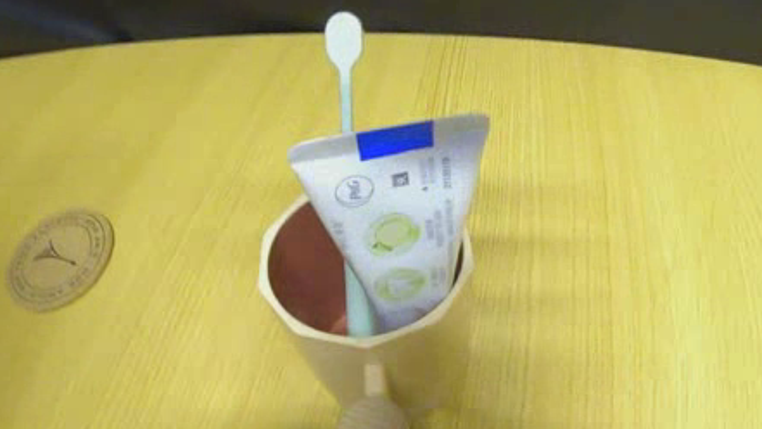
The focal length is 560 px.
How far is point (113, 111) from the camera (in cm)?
45.5
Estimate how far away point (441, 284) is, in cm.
17.7
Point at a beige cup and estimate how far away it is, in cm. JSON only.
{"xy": [386, 376], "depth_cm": 18.0}
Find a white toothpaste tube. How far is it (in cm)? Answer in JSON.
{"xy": [386, 177], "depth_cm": 15.1}
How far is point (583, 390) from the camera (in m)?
0.248
